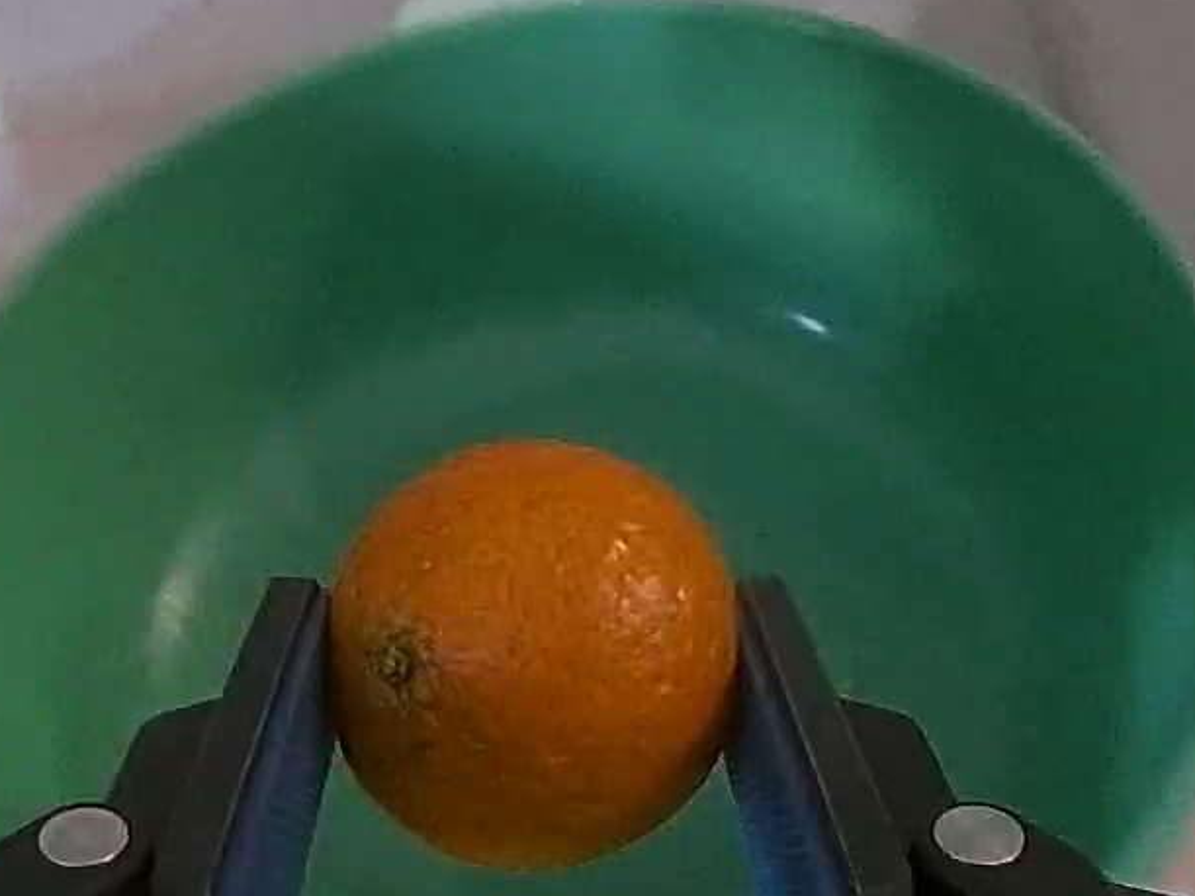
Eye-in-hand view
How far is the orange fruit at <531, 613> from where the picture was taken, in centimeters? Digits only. 10.0
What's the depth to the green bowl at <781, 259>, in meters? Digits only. 0.241
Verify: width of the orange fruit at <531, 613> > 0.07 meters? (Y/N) N.
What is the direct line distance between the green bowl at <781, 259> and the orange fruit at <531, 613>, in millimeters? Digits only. 154
